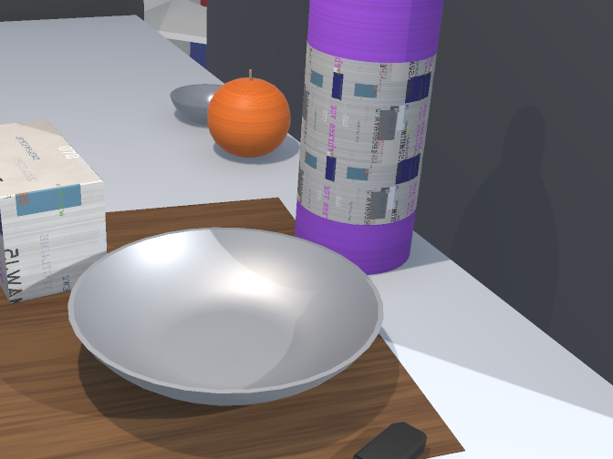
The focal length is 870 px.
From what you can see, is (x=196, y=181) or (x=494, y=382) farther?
(x=196, y=181)

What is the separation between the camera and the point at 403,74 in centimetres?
56.0

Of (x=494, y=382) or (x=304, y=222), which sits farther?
(x=304, y=222)

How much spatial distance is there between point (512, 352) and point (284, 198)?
25.9 cm

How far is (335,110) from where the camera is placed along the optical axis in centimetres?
57.4

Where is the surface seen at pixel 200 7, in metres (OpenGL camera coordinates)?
(-0.202, 0.422, -1.658)

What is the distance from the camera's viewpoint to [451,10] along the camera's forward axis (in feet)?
2.62

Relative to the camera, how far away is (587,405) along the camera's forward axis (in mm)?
504

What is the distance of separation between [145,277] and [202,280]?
0.125ft

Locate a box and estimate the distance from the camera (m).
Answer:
(31,207), 0.538 m

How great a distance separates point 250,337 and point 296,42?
2.055ft

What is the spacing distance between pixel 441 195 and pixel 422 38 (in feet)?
1.04

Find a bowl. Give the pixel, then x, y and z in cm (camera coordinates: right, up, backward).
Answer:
(225, 314), at (-5.2, -5.4, -55.7)

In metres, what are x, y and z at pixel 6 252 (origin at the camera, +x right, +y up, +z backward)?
(-0.187, -0.014, -0.542)

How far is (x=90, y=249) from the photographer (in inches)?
22.55

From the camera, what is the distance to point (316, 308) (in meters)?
0.56

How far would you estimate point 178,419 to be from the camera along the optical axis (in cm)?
46.9

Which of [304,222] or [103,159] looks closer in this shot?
[304,222]

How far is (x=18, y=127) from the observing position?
0.63 meters
